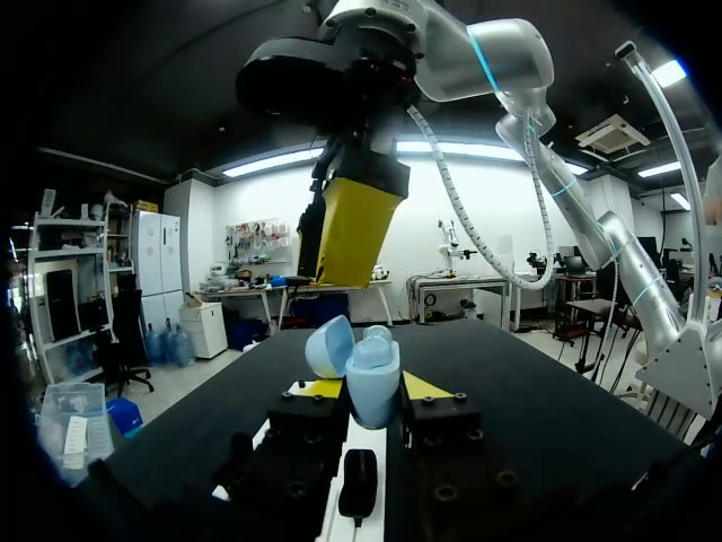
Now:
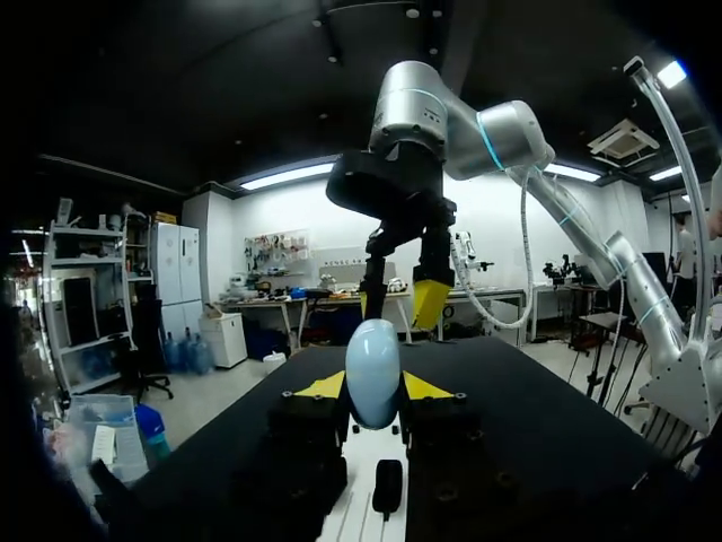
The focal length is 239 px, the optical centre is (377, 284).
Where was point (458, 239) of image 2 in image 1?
[441, 227]
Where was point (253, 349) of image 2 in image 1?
[233, 339]
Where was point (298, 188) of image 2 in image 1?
[280, 174]
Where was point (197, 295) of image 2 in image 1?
[178, 285]
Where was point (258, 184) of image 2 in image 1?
[241, 171]
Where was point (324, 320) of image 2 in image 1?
[304, 308]
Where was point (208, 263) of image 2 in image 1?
[188, 252]
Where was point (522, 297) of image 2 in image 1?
[506, 286]
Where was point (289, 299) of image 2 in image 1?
[269, 287]
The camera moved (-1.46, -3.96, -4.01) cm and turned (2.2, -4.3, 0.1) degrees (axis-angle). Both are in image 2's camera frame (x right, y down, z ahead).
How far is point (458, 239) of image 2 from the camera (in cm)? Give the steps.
In image 1: (441, 227)
Lens distortion: small
Corrected for the turn = (441, 227) rotated by (-2.2, 4.3, -0.1) degrees = (460, 235)
Disparity in y = 235 - 239 = -4 px, too small to triangulate
Depth by eye ≈ 290.6 cm
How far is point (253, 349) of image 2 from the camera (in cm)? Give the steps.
In image 1: (233, 339)
Lens distortion: too large to triangulate
Depth by eye ≈ 267.9 cm
